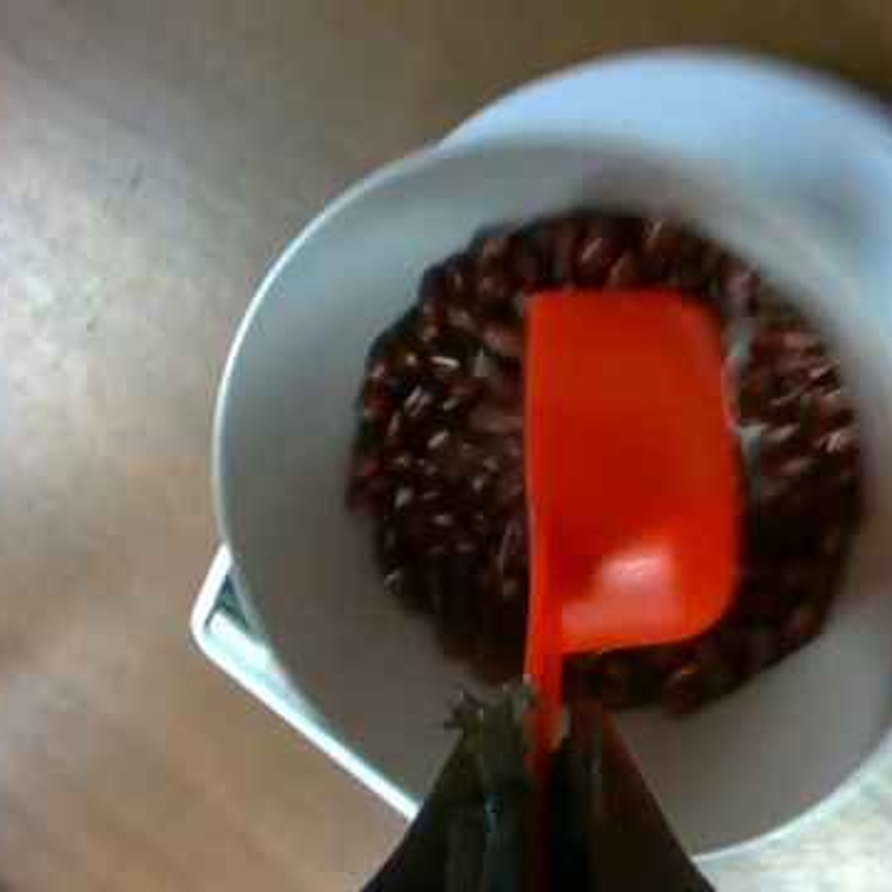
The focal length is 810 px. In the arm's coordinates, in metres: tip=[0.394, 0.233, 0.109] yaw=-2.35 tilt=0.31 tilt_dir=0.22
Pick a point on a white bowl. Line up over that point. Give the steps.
White bowl: pixel (747, 764)
Where the gripper would land: (680, 466)
Offset right in the picture ≈ 0.022 m
Offset up in the picture ≈ -0.031 m
Picture right, in the arm's axes = (cos(yaw), sin(yaw)) = (cos(-2.35), sin(-2.35)) = (-0.703, -0.711)
Picture up, in the arm's axes = (-sin(yaw), cos(yaw)) = (0.711, -0.703)
Move = offset right × picture right + offset up × picture up = 0.022 × (-0.703, -0.711) + (-0.031) × (0.711, -0.703) = (-0.038, 0.006) m
New position = tip + move = (0.394, 0.233) + (-0.038, 0.006) = (0.356, 0.239) m
Distance to move = √((-0.038)² + 0.006²) = 0.038 m
Lined up to begin with (within 0.02 m)? 0.038 ≥ 0.02, so no
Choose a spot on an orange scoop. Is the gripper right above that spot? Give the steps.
Orange scoop: pixel (630, 454)
Where the gripper would land: (680, 466)
Offset right in the picture ≈ 0.004 m
Offset up in the picture ≈ 0.028 m
Picture right, in the arm's axes = (cos(yaw), sin(yaw)) = (cos(-2.35), sin(-2.35)) = (-0.703, -0.711)
Picture up, in the arm's axes = (-sin(yaw), cos(yaw)) = (0.711, -0.703)
Move = offset right × picture right + offset up × picture up = 0.004 × (-0.703, -0.711) + 0.028 × (0.711, -0.703) = (0.017, -0.023) m
New position = tip + move = (0.394, 0.233) + (0.017, -0.023) = (0.411, 0.210) m
Distance to move = √(0.017² + (-0.023)²) = 0.029 m
Lined up (within 0.02 m)? 0.029 ≥ 0.02, so no
